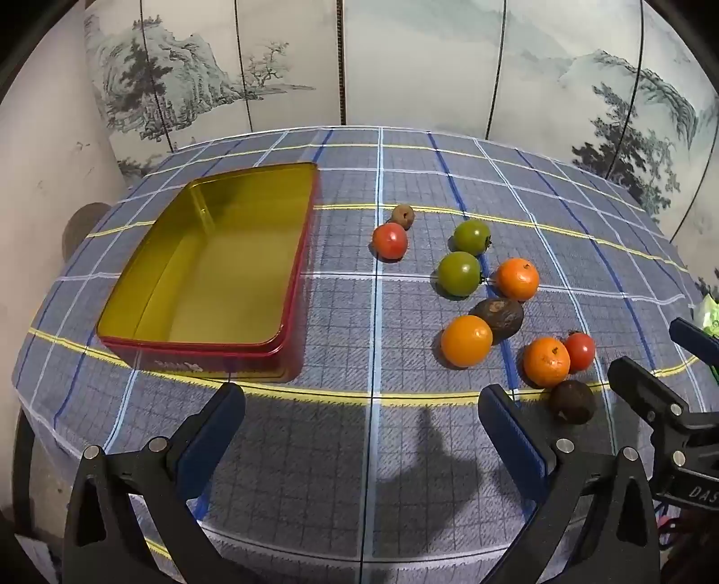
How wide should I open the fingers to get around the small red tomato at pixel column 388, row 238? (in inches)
1.2
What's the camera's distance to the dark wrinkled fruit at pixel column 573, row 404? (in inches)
5.3
